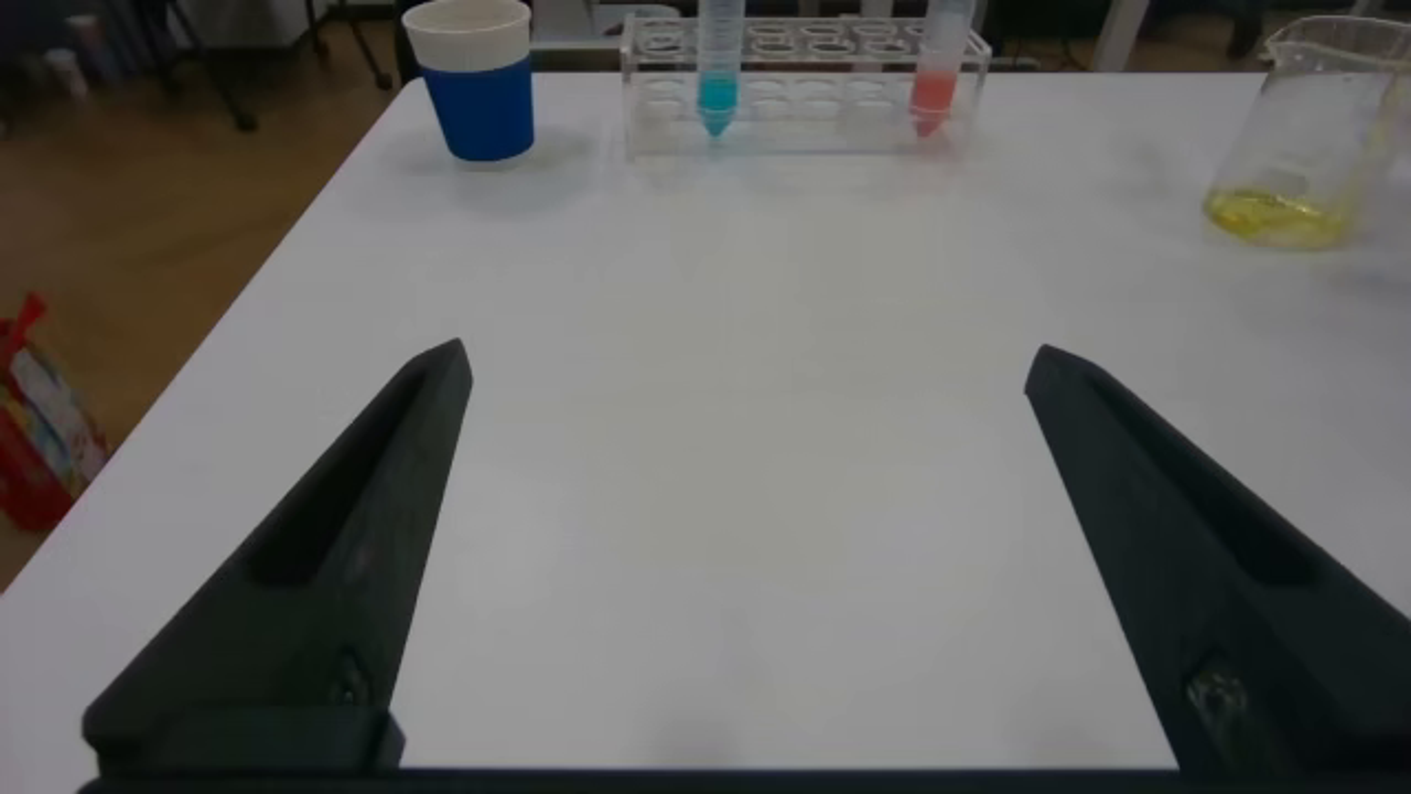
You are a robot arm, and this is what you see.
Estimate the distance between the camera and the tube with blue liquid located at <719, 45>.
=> Its depth is about 45.6 cm.
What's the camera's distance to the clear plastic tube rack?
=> 52.1 cm.
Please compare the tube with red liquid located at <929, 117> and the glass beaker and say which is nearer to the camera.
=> The glass beaker, by the look of it.
